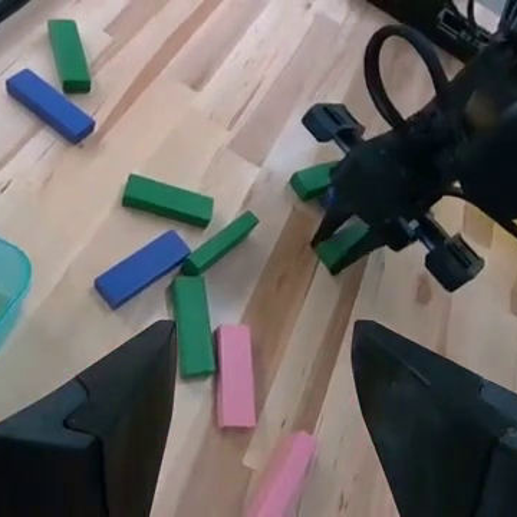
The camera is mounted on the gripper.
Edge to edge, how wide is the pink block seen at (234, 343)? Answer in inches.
1.1 inches.
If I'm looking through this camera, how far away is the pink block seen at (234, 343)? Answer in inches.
13.8 inches.
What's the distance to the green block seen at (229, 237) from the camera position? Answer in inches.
14.9 inches.
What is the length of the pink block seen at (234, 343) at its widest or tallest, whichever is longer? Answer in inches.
2.9 inches.
